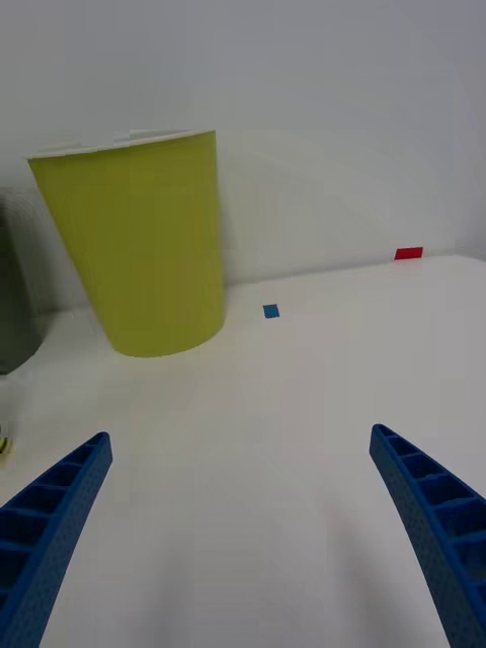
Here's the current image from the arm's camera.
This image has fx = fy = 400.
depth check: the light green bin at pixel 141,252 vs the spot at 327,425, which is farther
The light green bin at pixel 141,252.
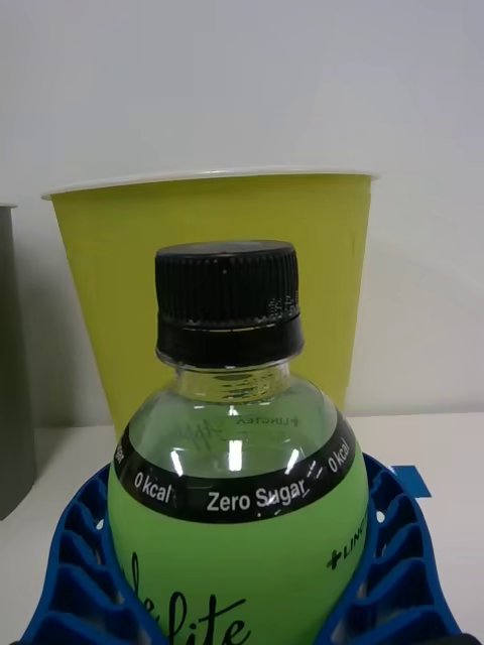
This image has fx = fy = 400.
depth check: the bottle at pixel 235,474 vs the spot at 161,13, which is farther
The spot at 161,13.
